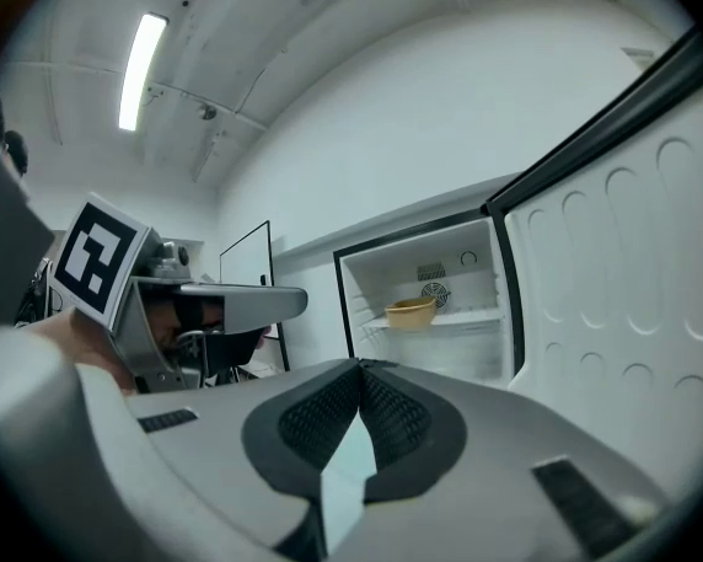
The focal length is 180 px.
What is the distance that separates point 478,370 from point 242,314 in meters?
0.634

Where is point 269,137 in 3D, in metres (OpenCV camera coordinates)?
(-0.929, -1.580, 1.625)

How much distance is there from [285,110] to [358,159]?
1417 millimetres

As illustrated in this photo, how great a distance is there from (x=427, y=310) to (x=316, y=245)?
1072 millimetres

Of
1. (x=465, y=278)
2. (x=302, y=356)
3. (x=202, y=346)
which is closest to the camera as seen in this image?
(x=202, y=346)

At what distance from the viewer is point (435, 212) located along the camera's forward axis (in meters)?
0.853

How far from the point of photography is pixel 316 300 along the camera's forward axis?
1.419m

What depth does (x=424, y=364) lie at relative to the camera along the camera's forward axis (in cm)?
57.8

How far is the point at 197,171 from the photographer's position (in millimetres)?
2172

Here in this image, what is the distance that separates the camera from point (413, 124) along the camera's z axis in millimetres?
770

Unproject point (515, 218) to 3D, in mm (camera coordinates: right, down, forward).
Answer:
(234, -86, 200)

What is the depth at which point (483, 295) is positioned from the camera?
45.7 centimetres

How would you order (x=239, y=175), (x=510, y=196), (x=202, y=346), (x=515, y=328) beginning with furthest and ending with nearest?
(x=239, y=175) > (x=515, y=328) > (x=510, y=196) > (x=202, y=346)

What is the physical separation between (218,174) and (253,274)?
2258 millimetres

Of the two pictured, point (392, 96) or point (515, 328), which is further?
point (392, 96)

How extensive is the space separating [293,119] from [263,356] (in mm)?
2478

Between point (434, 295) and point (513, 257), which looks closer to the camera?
point (513, 257)

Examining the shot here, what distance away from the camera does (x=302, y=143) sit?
4.220 ft

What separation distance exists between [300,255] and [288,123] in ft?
4.442

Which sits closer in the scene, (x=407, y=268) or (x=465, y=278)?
(x=465, y=278)

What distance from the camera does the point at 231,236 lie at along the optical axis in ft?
7.042

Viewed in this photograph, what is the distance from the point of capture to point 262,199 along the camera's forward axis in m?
1.651

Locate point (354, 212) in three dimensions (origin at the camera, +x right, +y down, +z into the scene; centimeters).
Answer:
(1.7, -40.2, 103.4)
